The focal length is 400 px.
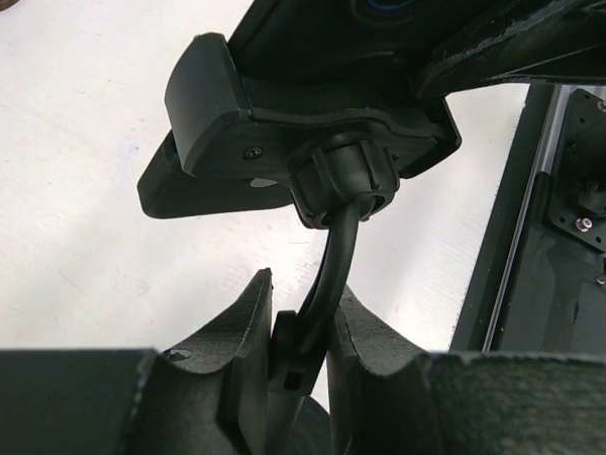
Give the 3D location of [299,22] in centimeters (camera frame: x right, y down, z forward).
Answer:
(-0.1, -4.2, 8.2)

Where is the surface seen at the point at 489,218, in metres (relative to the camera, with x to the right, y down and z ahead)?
(0.168, -0.008, 0.355)

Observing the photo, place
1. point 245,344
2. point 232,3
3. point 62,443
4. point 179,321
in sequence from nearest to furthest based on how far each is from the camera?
point 62,443 → point 245,344 → point 179,321 → point 232,3

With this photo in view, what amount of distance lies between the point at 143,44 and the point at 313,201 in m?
0.32

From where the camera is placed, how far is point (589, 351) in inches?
12.72

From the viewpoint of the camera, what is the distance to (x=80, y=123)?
31.2cm

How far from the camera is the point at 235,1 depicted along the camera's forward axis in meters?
0.39

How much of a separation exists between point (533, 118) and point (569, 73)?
35.3cm

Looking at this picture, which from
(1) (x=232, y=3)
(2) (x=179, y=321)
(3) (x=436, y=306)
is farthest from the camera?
(1) (x=232, y=3)

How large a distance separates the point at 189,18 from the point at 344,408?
392 mm

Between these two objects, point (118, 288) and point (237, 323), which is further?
point (118, 288)

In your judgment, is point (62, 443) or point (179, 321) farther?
point (179, 321)

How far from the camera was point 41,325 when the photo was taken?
25.7cm

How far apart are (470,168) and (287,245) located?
0.19m

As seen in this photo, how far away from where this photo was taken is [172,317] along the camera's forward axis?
27.4 cm

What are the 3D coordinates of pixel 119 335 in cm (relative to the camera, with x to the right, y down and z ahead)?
(-12.3, 7.2, 26.3)

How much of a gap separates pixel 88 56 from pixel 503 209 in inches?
15.31

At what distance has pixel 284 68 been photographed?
0.09 meters

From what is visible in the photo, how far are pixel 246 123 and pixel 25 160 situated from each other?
0.28m

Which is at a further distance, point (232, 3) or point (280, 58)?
point (232, 3)

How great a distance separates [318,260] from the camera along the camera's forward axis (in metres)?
0.31

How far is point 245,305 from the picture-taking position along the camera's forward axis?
0.11 metres

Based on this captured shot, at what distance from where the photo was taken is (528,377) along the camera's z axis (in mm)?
32
